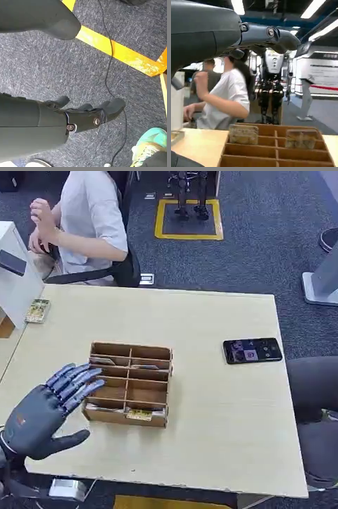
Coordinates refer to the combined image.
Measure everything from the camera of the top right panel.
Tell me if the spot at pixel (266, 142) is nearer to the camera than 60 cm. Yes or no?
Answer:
Yes
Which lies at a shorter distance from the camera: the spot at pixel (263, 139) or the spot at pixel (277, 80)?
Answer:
The spot at pixel (263, 139)
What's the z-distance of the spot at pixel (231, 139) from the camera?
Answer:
27 cm
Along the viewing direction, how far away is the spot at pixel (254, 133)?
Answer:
26 cm
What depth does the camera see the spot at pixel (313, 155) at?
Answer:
25 cm
